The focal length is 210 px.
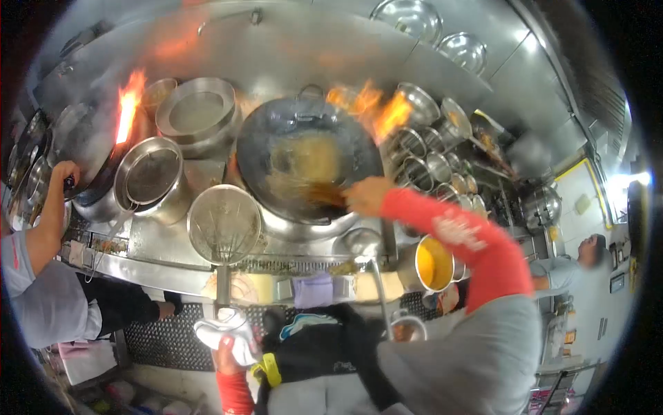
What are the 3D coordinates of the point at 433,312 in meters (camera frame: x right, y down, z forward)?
(0.931, 0.848, 1.422)

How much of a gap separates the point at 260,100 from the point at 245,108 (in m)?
0.10

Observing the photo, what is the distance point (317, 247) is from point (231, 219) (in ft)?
1.02

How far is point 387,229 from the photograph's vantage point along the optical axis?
776mm

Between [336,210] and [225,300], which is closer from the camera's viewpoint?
[225,300]

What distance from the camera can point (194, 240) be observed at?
0.56 metres

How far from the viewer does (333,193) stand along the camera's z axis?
594 mm

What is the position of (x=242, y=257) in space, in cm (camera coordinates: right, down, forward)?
(-25.0, 15.2, 63.1)

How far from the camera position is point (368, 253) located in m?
0.68

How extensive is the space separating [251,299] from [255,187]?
0.31 m

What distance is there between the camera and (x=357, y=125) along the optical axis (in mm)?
701

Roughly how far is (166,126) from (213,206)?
39.7 centimetres

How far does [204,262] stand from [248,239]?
160 mm

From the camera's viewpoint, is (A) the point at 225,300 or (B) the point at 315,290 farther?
(B) the point at 315,290

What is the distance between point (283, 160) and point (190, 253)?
1.374 feet

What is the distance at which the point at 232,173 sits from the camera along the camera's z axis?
2.099ft

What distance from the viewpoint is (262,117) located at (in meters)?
0.60

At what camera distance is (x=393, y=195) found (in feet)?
1.25

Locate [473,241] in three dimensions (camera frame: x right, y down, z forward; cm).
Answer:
(25.0, 5.2, 27.9)

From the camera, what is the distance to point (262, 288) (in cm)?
56.6
